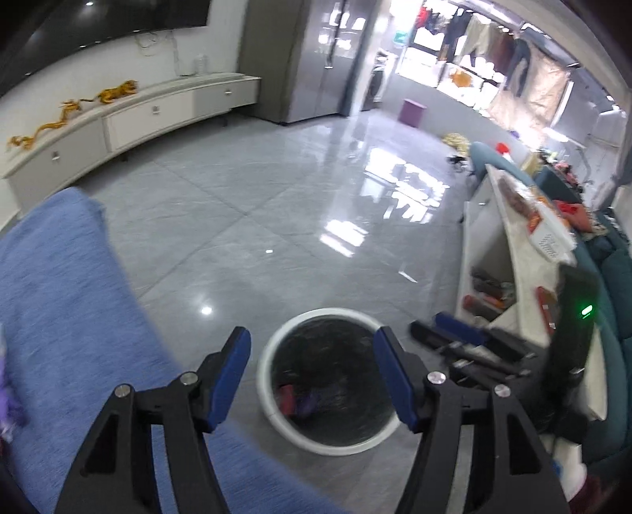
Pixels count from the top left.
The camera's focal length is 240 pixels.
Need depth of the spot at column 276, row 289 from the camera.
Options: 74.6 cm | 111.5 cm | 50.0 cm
74.6 cm

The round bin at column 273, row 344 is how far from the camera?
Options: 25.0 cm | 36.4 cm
36.4 cm

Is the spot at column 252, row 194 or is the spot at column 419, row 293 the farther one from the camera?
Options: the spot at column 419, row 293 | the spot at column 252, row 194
the spot at column 252, row 194

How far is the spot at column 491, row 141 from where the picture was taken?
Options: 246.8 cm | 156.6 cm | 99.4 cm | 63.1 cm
246.8 cm

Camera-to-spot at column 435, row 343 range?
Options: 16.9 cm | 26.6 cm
16.9 cm

